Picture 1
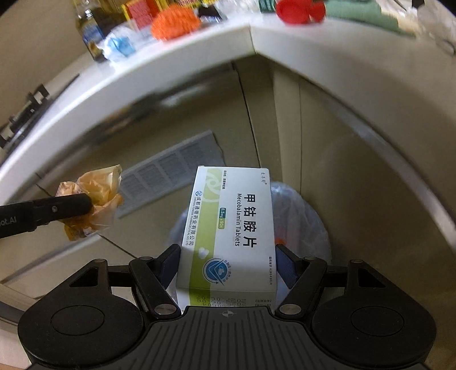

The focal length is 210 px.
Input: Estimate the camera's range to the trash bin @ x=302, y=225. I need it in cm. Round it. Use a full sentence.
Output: From the viewpoint of this photo, the trash bin @ x=302, y=225 is 32 centimeters away.
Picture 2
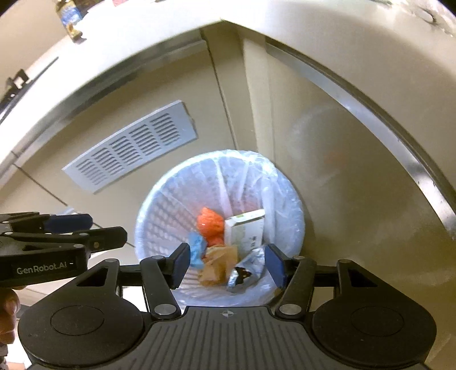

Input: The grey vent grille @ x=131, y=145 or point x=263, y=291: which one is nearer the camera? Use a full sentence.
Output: Comparing how far the grey vent grille @ x=131, y=145 and point x=263, y=291 are from the camera, the nearer is point x=263, y=291.
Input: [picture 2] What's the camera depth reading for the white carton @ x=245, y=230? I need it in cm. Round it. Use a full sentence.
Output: From the lens, the white carton @ x=245, y=230 is about 38 centimeters away.
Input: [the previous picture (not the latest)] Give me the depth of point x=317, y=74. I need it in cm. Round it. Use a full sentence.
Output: Point x=317, y=74 is at a depth of 13 centimeters.
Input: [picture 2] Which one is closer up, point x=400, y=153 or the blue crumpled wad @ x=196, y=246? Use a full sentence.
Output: Between point x=400, y=153 and the blue crumpled wad @ x=196, y=246, the lens is nearest to point x=400, y=153.
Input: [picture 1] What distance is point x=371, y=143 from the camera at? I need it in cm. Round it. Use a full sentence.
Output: Looking through the camera, point x=371, y=143 is about 14 centimeters away.
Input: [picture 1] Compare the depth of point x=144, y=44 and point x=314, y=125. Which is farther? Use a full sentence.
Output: Looking at point x=144, y=44 and point x=314, y=125, the one further back is point x=144, y=44.
